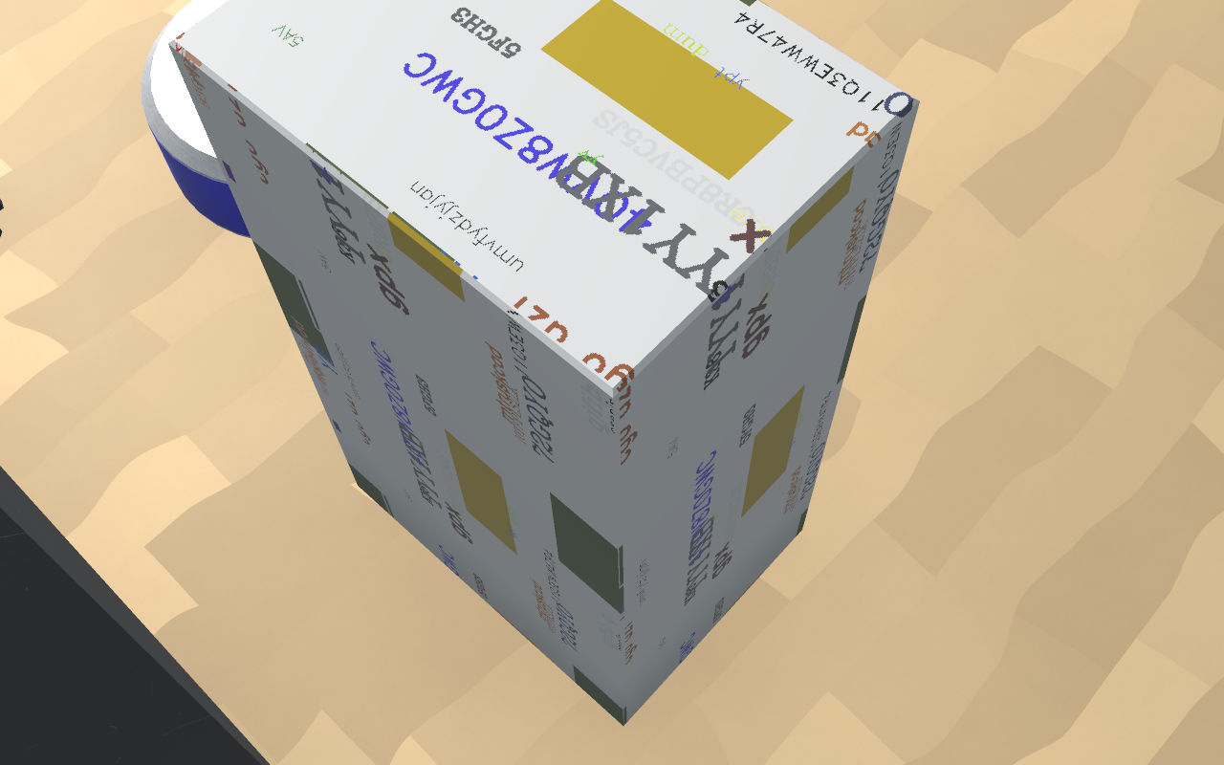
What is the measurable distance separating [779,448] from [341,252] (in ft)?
0.327

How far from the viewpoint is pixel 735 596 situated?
1.098ft

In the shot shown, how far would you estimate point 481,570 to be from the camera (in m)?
0.319

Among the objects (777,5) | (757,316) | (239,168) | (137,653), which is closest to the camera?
(137,653)

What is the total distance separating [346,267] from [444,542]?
117 mm

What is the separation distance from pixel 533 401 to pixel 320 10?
0.072 meters

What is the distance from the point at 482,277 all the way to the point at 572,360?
0.018 m

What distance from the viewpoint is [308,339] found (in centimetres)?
28.3

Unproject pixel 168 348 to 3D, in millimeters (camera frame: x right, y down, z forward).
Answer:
(-125, -10, 380)

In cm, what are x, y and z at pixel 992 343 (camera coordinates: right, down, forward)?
(10.6, -1.1, 37.7)

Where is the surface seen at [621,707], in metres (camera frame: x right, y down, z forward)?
(0.002, 0.075, 0.312)

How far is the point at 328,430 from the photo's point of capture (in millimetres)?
367

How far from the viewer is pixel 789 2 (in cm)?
44.1

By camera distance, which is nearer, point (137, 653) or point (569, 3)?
point (137, 653)

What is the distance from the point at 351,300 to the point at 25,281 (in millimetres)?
198

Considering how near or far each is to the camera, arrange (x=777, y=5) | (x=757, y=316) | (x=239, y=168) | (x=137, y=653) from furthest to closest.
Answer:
(x=777, y=5) → (x=239, y=168) → (x=757, y=316) → (x=137, y=653)

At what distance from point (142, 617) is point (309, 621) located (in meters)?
0.043

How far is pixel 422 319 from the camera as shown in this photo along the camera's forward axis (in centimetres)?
21.7

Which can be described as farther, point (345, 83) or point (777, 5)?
point (777, 5)

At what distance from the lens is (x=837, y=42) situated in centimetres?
43.2

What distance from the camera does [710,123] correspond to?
202 millimetres

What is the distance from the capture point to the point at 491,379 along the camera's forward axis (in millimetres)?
212
